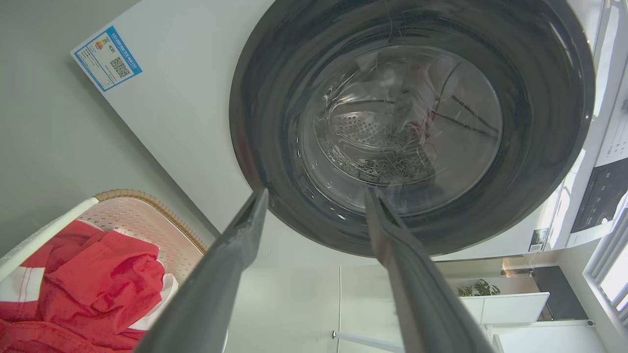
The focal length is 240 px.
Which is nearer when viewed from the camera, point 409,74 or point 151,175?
point 409,74

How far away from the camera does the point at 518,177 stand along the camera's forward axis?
0.34m

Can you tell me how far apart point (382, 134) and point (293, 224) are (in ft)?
0.80

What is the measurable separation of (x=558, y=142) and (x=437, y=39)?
202mm

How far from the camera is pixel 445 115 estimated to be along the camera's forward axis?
1.193 ft

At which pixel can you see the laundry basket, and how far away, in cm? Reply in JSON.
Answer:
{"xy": [142, 215], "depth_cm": 37.9}

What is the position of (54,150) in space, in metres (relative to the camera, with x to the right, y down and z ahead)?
(-0.420, -0.060, 0.359)

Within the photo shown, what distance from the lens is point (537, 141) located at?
0.990ft

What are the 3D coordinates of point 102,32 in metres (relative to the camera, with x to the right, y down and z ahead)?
(-0.323, -0.237, 0.339)

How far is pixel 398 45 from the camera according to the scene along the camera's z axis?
0.977ft

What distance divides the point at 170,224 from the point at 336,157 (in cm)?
31.3

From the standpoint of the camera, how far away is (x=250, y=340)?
72.5cm

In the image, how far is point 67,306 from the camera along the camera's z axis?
28.5 cm

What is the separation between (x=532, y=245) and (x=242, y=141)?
585 mm

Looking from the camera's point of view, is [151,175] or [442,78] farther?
[151,175]

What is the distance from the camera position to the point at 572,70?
0.24m

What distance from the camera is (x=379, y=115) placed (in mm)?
401
